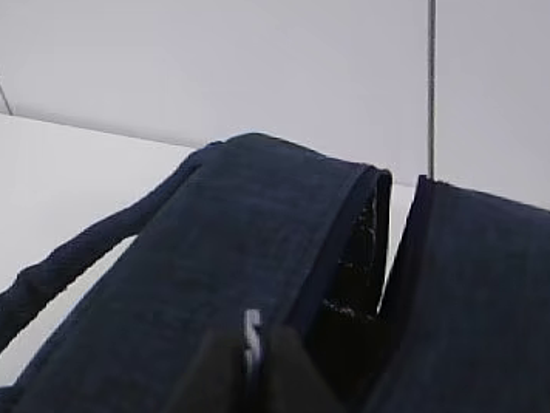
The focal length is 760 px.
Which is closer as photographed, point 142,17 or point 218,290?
point 218,290

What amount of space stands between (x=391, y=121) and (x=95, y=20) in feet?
0.776

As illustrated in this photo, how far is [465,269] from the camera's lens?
21.7 cm

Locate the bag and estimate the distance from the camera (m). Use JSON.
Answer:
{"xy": [206, 265], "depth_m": 0.212}

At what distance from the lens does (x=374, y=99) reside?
0.507 metres

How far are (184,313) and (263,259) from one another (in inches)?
1.11

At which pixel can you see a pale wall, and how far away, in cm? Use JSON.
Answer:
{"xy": [221, 2], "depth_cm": 51.0}

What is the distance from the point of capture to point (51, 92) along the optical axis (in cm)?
64.8

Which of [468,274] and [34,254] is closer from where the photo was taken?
[468,274]

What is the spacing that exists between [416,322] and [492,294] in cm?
2.2

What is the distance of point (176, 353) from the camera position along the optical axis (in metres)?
0.189

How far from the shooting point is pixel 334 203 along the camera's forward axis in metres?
0.235

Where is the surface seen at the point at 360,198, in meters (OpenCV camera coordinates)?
(0.028, -0.002, 0.245)

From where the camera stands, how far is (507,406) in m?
0.181

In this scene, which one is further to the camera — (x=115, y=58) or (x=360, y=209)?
(x=115, y=58)

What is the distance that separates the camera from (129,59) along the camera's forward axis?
1.911 feet

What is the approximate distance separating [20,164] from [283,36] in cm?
26.0

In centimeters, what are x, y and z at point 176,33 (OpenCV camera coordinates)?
(-7.0, -12.4, 54.4)

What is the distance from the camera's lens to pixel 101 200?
1.874 ft
